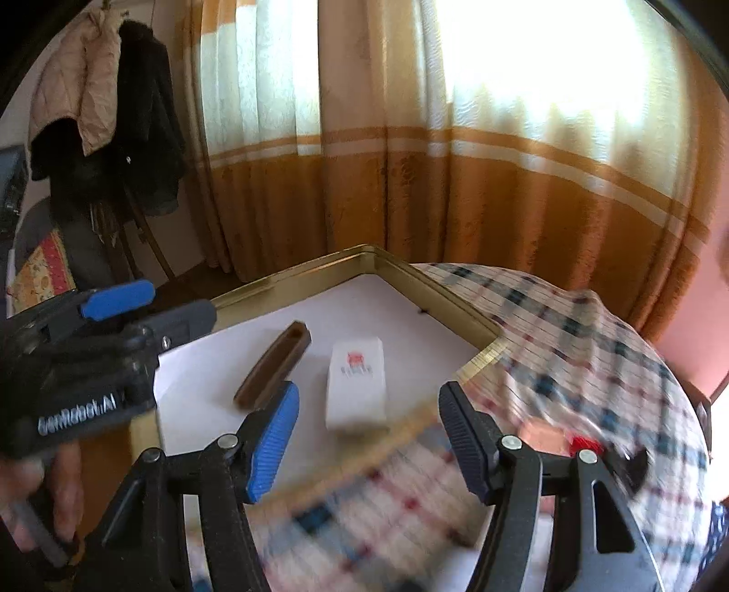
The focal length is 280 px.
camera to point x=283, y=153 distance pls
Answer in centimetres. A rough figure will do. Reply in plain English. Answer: Close to 81 cm.
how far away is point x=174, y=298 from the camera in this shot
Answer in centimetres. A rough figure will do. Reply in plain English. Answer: The depth is 136 cm.
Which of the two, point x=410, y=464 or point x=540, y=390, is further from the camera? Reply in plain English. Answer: Point x=540, y=390 lies farther out.
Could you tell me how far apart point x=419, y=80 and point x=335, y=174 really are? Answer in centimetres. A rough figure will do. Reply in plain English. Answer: Estimated: 32 cm.
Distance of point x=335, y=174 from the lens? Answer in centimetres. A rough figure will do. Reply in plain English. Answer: Roughly 62 cm.
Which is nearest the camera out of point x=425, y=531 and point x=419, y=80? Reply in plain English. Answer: Point x=425, y=531, I think.
